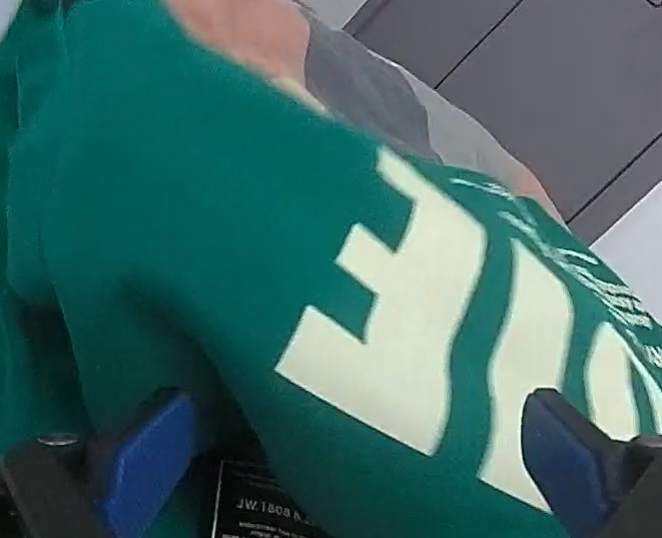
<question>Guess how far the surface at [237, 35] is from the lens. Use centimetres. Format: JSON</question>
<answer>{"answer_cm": 50.4}</answer>
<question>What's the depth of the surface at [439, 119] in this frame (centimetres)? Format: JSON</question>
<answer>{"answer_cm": 72.2}</answer>
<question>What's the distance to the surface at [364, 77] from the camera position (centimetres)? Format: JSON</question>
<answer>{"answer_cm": 64.0}</answer>
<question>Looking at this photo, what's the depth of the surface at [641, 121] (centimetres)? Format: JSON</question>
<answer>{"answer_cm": 122.1}</answer>
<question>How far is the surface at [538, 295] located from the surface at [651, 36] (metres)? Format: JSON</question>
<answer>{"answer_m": 1.175}</answer>
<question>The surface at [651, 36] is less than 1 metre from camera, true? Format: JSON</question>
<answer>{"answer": false}</answer>
